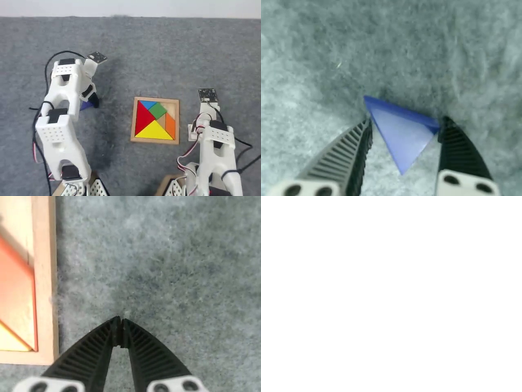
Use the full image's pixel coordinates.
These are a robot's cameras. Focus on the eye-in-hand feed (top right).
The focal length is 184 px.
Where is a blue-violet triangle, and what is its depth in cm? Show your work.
Location: (402, 133)
Endpoints: (381, 136), (422, 114)
Apparent size = sqrt((422 - 381)^2 + (136 - 114)^2) = 47 px
Actual size: about 2.8 cm
Distance from the camera = focal length * actual size / apparent size = 184 * 2.8 / 47 = 11.0 cm
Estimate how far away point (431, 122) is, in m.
0.11
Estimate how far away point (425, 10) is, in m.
0.09
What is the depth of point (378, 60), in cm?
9.6
